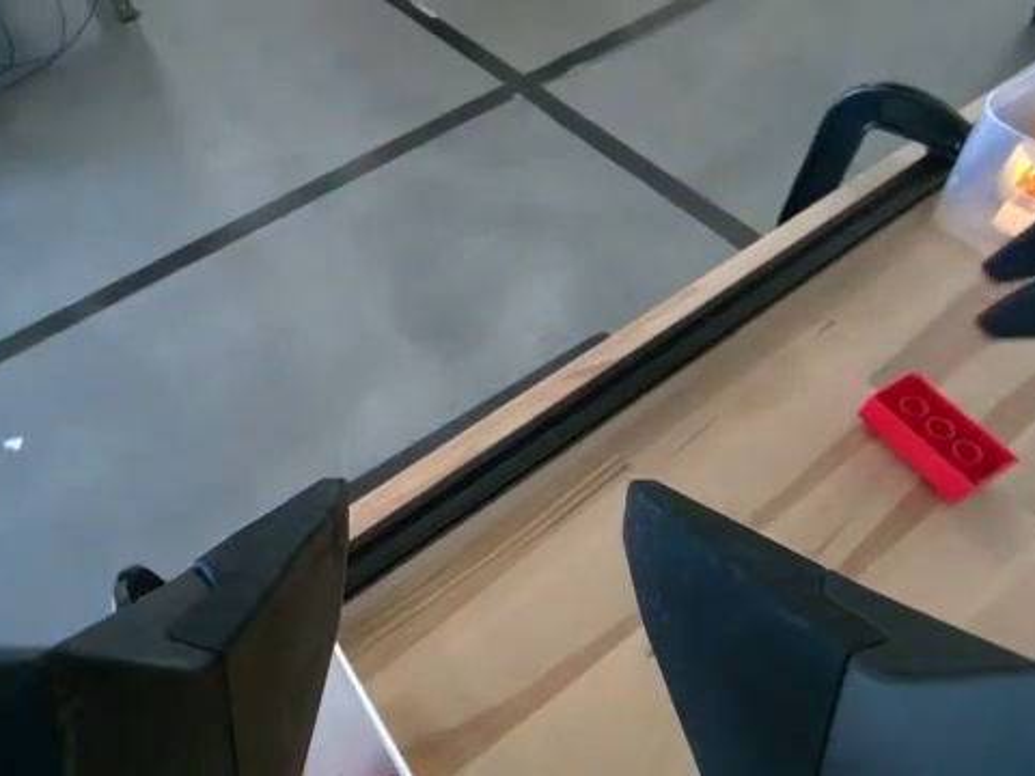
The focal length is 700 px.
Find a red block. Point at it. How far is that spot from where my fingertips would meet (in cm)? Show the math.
Where the fingertips would meet: pixel (499, 516), depth ≈ 11.0 cm
Red block: pixel (930, 432), depth ≈ 35.1 cm
Ahead = object depth - fingertip depth = 35.1 - 11.0 = 24.1 cm
Right of the fingertips ≈ 24.2 cm
Down from the fingertips ≈ 0.0 cm
Distance = √(ahead² + right² + down²) = √(24.1² + 24.2² + 0.0²) = 34.2 cm
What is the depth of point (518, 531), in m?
0.36
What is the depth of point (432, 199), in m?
1.81
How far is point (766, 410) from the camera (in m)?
0.39
